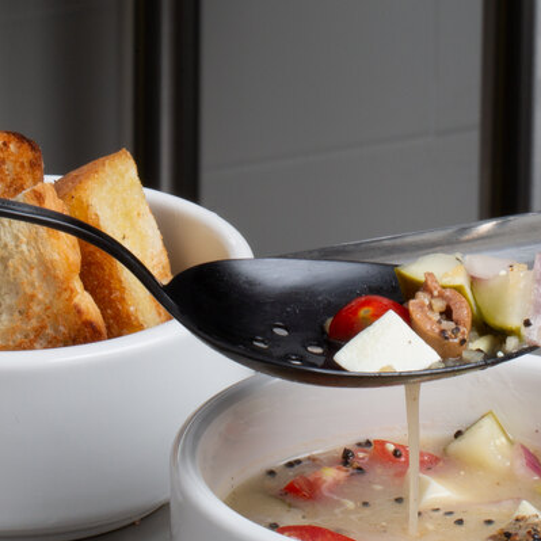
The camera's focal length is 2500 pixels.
Which of the two, the toasted bread slice at pixel (130, 228) or the cherry tomato piece at pixel (327, 538), is further from the camera? Answer: The toasted bread slice
